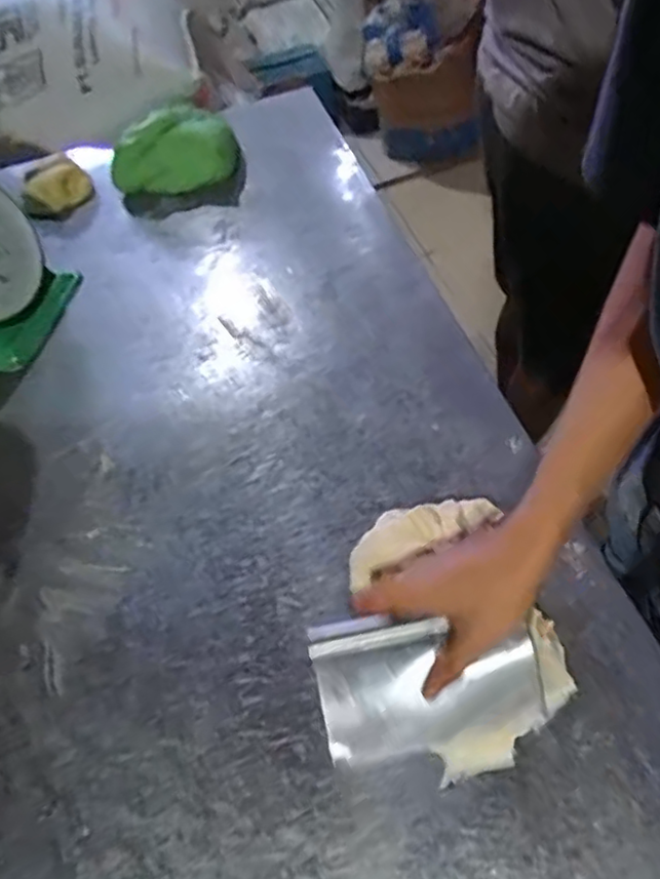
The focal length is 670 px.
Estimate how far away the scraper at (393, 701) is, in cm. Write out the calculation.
Edge pixels: (320, 700), (537, 656)
Physical span ≈ 15.1 cm
Span in the image = √((537 − 320)² + (700 − 656)²) = 221 px
Depth = focal length × physical span ÷ span in the image = 670 × 15.1 ÷ 221 = 45.8 cm
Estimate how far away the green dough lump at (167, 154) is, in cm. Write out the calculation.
Edge pixels: (114, 149), (239, 149)
Physical span ≈ 18.4 cm
Span in the image = 239 − 114 = 125 px
Depth = focal length × physical span ÷ span in the image = 670 × 18.4 ÷ 125 = 98.6 cm
